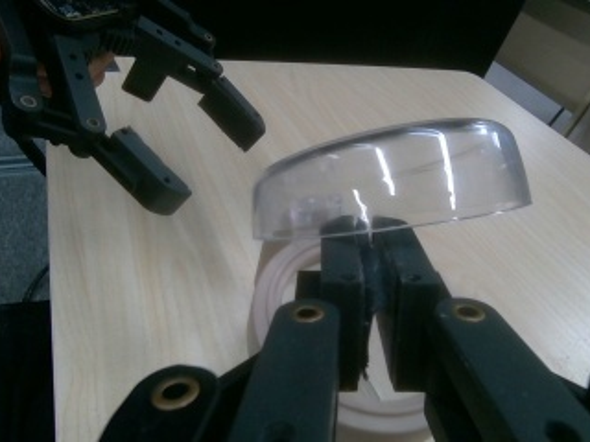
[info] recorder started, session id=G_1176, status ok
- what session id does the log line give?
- the session id is G_1176.
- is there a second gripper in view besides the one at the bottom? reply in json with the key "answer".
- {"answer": "yes"}
- Say how far point <209, 334> is from the point at <277, 277>. (in cm) A rough figure will do. Use a full sentence.
- The distance of point <209, 334> from the point at <277, 277> is about 11 centimeters.
- Judge whether the point at <277, 277> lies more than 7 centimeters away from the camera.
- yes
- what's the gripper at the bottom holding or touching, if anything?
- it's holding a clear, shallow plastic piece that looks like a lid or dish.
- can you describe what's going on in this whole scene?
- a black gripper is holding a clear, shallow plastic piece that looks like a lid or dish above a pale round object on a light wood-grain table. another black gripper with open jaws reaches in from the upper left. the area behind the table is mostly dark.
- So how far is point <59, 209> from point <563, 46> (cm)? A rough figure will do. Use a full sentence.
- Measured in 3D, the distance from point <59, 209> to point <563, 46> is 151 centimeters.
- Judging from the image, how far is point <209, 159> from point <118, 174> (cm)? A rough figure will do. Use a full sentence.
- distance from point <209, 159> to point <118, 174> is roughly 16 centimeters
